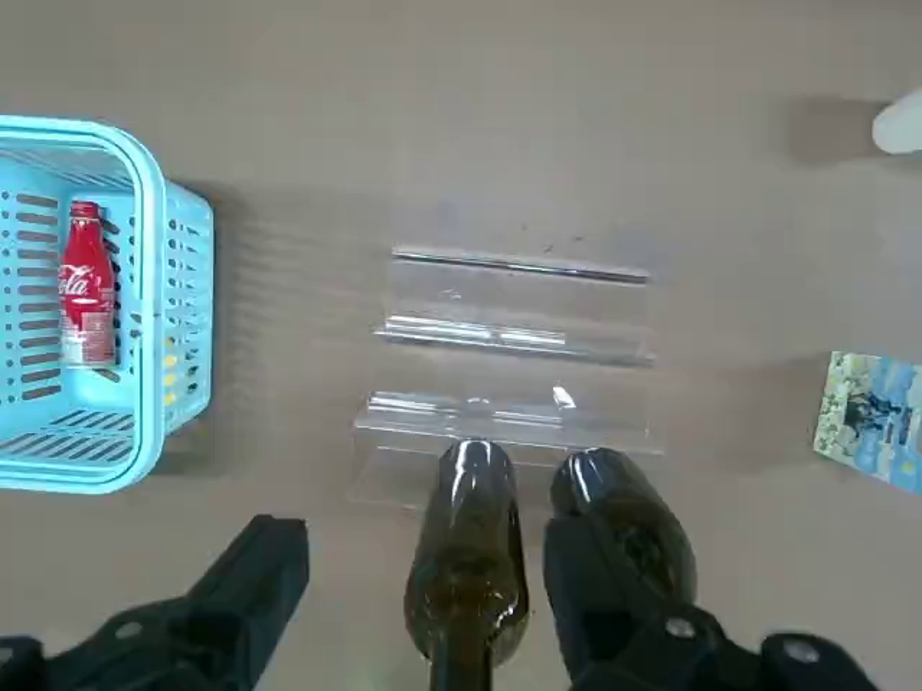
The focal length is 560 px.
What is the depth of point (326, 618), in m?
0.697
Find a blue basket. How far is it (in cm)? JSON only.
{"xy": [81, 431], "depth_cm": 58.7}
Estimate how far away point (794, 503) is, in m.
0.659
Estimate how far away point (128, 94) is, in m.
0.623
